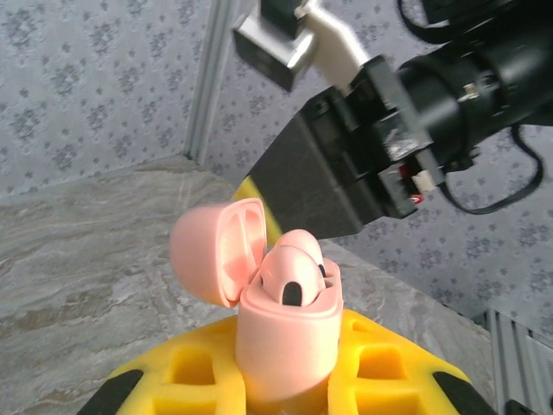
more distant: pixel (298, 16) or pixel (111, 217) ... Pixel (111, 217).
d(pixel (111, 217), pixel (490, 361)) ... 63 centimetres.
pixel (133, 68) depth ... 59 centimetres.
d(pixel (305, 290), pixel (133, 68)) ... 65 centimetres.
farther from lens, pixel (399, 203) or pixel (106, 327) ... Pixel (106, 327).
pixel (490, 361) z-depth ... 51 centimetres.
